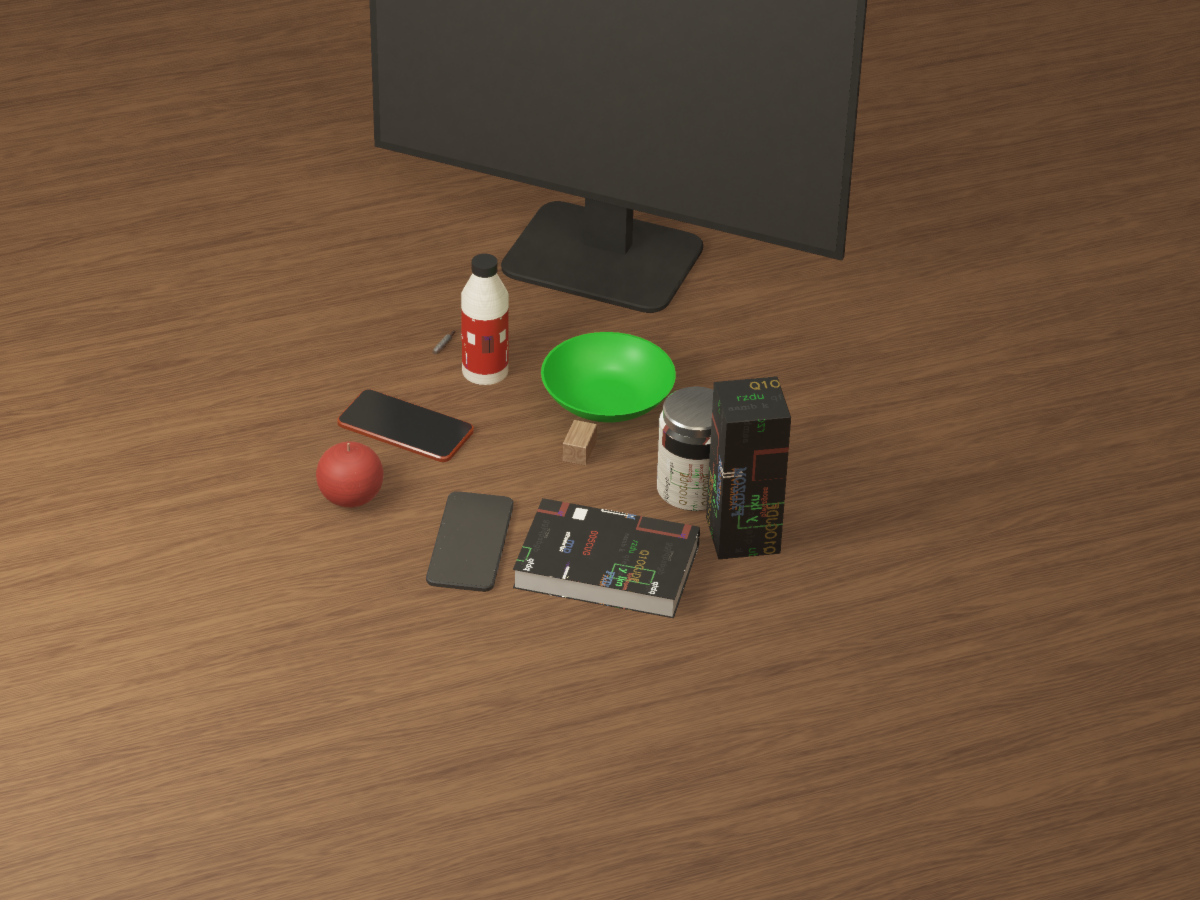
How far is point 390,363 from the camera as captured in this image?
3523 mm

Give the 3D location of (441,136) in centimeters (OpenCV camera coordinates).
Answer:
(-19.6, -38.8, 366.6)

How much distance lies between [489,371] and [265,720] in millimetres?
603

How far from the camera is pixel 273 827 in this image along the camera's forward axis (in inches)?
115.98

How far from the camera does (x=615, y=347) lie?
351.3cm

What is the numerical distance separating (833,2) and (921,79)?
2.332 ft

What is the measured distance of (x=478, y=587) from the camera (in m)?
3.21

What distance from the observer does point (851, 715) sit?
10.115 ft

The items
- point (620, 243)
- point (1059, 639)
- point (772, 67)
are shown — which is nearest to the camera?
point (1059, 639)

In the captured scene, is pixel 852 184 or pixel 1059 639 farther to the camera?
pixel 852 184

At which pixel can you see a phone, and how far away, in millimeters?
(470, 541), 3268 millimeters

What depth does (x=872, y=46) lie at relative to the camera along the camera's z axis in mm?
4087

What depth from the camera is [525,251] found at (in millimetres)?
3685

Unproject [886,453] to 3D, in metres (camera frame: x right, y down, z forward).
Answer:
(0.330, 0.004, 3.412)

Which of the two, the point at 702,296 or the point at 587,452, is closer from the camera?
the point at 587,452

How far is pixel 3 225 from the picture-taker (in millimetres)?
3722

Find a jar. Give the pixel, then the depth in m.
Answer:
(685, 448), 3.265 m

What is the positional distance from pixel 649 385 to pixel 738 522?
30.8cm

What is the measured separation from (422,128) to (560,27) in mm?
264
